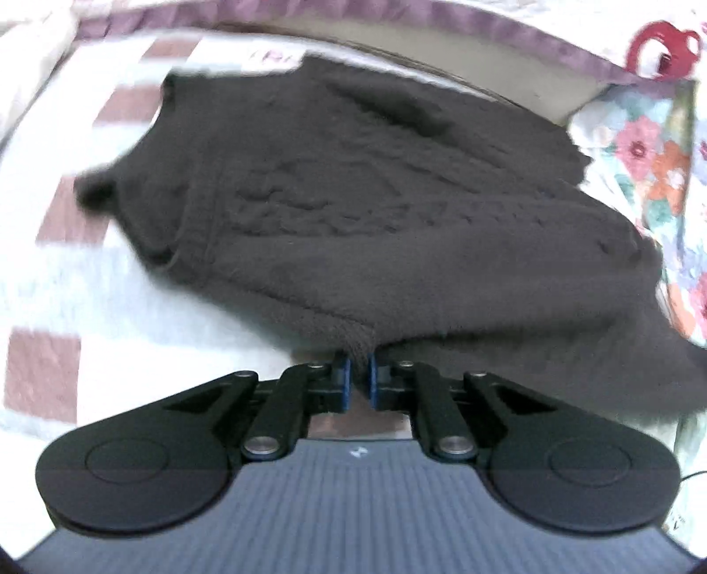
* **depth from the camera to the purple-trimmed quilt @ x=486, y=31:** 0.369 m.
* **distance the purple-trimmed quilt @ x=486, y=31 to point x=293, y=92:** 0.330 m.
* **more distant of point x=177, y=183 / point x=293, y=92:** Point x=293, y=92.
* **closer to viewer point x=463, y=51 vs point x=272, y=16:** Point x=272, y=16.
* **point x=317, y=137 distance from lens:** 0.257 m.
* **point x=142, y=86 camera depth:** 0.251 m.
